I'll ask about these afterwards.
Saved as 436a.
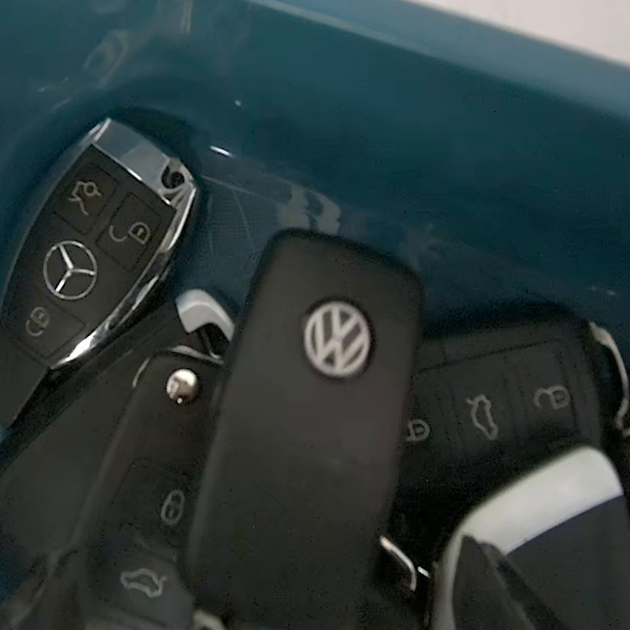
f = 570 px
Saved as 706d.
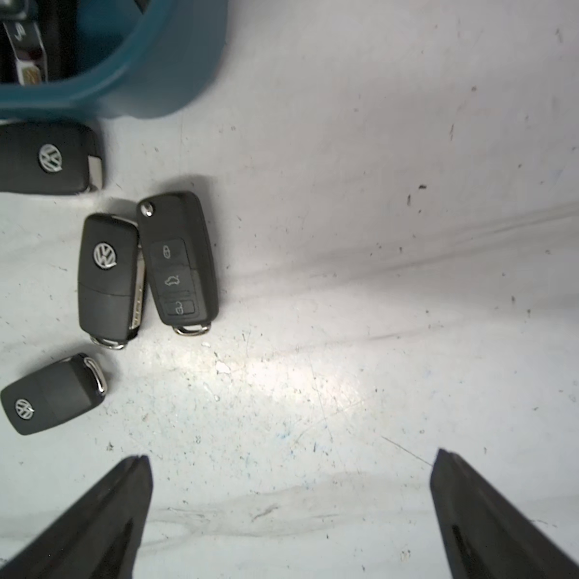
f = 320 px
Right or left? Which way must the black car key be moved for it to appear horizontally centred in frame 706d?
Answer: right
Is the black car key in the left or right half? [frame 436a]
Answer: left
